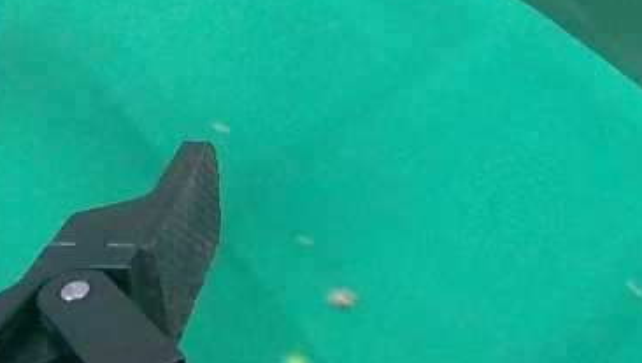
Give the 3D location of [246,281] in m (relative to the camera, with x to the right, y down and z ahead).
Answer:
(-0.057, 0.079, 0.634)

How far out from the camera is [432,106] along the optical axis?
65.2 cm

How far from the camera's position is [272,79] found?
2.410 feet

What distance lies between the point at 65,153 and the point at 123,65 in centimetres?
10.6

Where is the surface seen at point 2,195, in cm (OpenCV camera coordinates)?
(-30.8, 1.2, 79.5)

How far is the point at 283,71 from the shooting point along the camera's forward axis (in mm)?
734

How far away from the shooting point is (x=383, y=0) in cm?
73.3

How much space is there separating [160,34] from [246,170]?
0.22 m

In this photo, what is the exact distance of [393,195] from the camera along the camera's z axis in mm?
620

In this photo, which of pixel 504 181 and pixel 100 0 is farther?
pixel 100 0

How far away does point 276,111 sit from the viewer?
71.4 centimetres

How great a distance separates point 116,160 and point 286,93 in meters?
0.18

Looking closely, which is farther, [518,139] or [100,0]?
[100,0]

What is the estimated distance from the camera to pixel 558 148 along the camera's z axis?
23.33 inches

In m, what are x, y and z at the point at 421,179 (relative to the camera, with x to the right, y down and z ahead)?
(0.083, -0.002, 0.621)

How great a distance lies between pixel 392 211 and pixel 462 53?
6.44 inches

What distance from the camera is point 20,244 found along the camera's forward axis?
75.9 centimetres

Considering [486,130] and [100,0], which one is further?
[100,0]

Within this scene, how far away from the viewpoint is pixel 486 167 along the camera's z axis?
0.61 m

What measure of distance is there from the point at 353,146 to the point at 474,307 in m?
0.18

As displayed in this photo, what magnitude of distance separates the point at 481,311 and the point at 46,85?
535 mm
